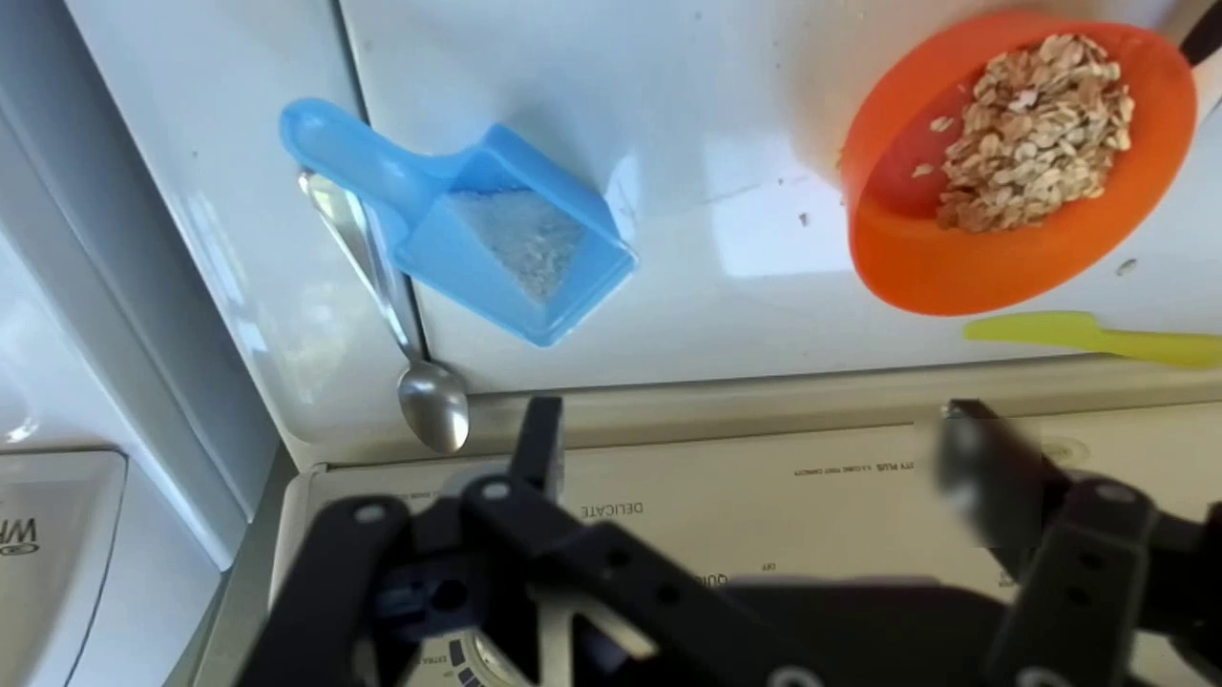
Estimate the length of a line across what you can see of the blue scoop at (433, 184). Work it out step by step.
Physical size ≈ 12.1 cm
Opposite edges: (312, 98), (600, 304)
Size in pixels = √((600 - 312)² + (304 - 98)²) = 354 px
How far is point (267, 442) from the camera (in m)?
0.512
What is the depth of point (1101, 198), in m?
0.278
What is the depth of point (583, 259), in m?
0.285
